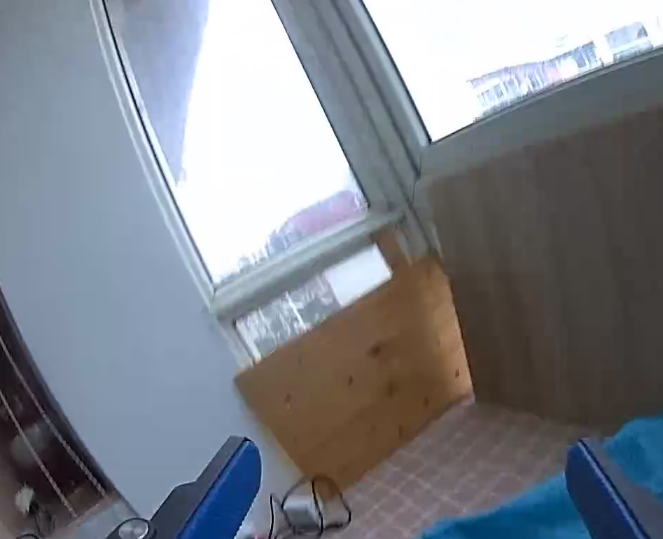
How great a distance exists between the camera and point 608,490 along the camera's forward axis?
7.6 cm

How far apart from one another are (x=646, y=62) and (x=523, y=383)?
0.551 m

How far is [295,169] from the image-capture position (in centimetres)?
90.2

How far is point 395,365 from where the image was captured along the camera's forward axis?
779 mm

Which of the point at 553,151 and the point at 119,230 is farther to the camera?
the point at 119,230

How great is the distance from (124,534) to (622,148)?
1.830 feet

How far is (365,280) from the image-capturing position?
33.09 inches

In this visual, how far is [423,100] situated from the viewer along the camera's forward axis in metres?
0.873

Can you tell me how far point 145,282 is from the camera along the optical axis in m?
0.723

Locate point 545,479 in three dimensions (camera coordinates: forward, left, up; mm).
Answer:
(494, -292, -291)

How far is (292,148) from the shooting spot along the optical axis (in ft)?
2.970

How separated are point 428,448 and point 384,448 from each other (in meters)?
0.086

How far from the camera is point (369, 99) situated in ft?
2.765

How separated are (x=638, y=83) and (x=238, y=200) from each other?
73.2cm

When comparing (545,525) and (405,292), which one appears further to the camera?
(405,292)

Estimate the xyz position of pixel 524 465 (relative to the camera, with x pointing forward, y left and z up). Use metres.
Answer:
(0.545, -0.281, -0.289)

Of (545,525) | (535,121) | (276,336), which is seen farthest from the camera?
(276,336)

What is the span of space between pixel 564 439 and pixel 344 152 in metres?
0.704

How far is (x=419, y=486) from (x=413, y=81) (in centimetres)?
81.0

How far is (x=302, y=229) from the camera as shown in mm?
894

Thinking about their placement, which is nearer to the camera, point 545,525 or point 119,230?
point 545,525

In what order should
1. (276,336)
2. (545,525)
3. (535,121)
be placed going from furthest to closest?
(276,336)
(535,121)
(545,525)

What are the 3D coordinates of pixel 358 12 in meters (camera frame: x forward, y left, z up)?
(0.798, -0.032, 0.547)
